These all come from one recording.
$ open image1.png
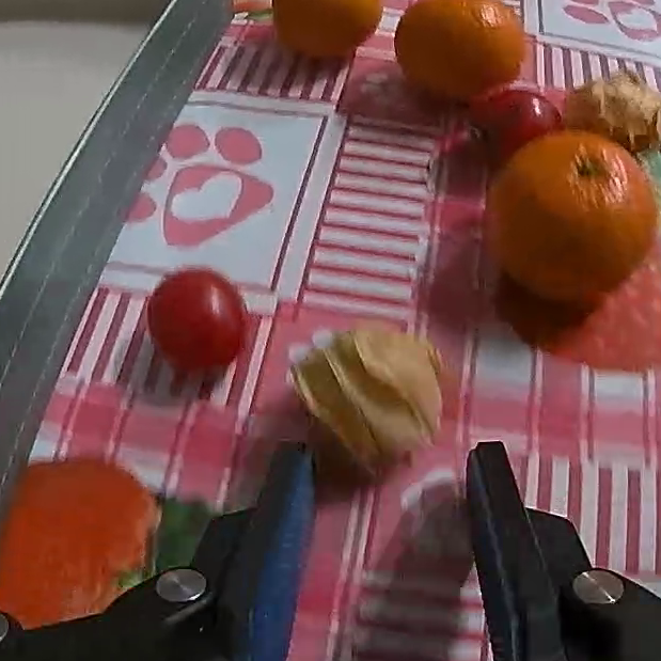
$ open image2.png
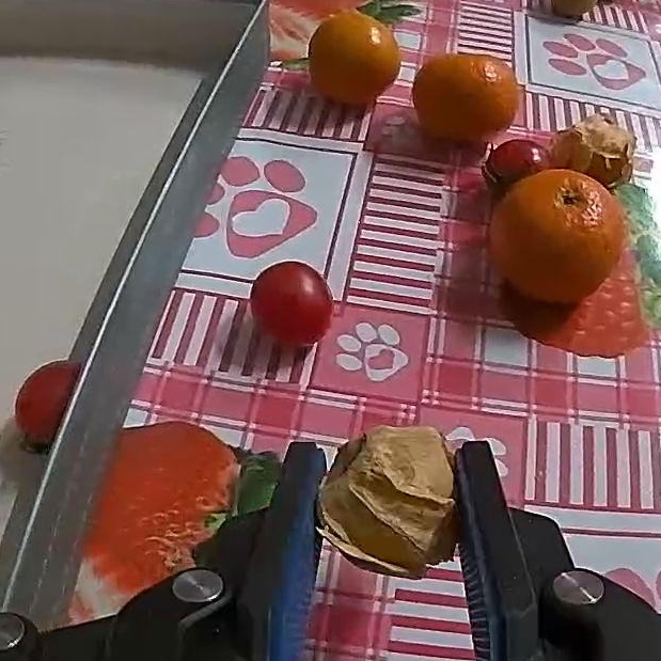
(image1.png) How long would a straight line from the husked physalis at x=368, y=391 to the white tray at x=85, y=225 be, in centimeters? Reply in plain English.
Straight-line distance, the husked physalis at x=368, y=391 to the white tray at x=85, y=225: 7.2 centimetres.
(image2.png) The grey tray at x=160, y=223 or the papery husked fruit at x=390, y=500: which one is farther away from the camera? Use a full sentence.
For the grey tray at x=160, y=223 versus the papery husked fruit at x=390, y=500, the deeper object is the grey tray.
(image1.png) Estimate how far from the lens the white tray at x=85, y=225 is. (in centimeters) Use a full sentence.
The camera is separated from the white tray at x=85, y=225 by 13.3 centimetres.
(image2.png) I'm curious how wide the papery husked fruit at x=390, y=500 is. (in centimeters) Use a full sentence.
The papery husked fruit at x=390, y=500 is roughly 2.2 centimetres across.
